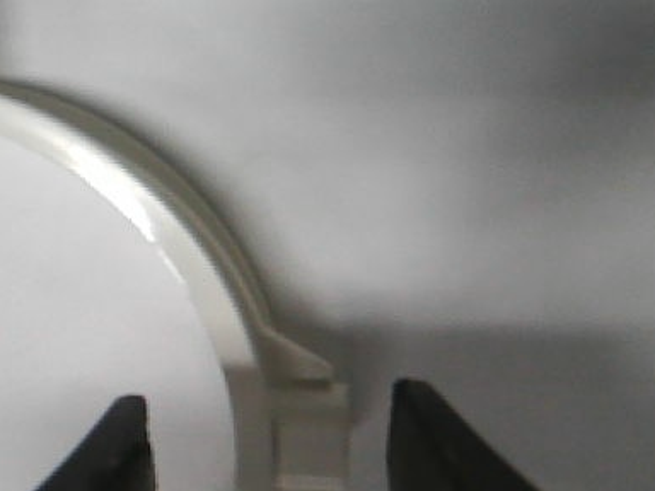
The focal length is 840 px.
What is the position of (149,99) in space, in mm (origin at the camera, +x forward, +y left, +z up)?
(136, 29, 24)

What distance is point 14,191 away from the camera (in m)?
0.141

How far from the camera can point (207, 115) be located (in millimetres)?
136

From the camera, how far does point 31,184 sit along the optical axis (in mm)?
140

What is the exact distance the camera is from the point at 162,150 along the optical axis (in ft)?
0.451

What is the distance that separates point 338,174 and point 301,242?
0.013 metres

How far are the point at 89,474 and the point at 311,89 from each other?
71 mm

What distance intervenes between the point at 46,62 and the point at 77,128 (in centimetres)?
1.9

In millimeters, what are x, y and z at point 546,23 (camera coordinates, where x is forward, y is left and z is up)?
(130, -33, 34)

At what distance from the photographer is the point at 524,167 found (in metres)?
0.135

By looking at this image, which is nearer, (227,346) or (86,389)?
(227,346)

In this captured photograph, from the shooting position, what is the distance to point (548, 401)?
0.142 m

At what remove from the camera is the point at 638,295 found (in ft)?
0.450

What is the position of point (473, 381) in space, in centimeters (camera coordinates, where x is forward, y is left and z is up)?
(14.2, -2.4, -2.2)

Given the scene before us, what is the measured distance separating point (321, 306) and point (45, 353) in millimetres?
50

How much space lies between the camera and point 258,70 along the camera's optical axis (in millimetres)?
134

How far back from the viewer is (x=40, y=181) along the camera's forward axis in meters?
0.140

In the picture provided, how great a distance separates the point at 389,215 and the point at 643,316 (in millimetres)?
43

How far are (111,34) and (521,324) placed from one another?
3.20 inches
